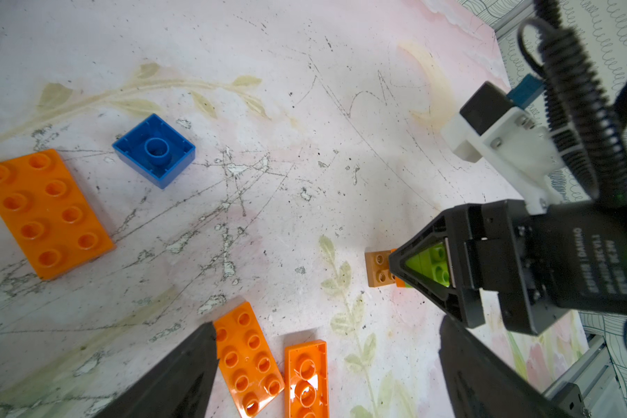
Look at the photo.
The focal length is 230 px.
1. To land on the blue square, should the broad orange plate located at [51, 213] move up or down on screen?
up
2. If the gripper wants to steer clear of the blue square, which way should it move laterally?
right
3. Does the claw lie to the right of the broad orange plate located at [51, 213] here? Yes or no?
yes
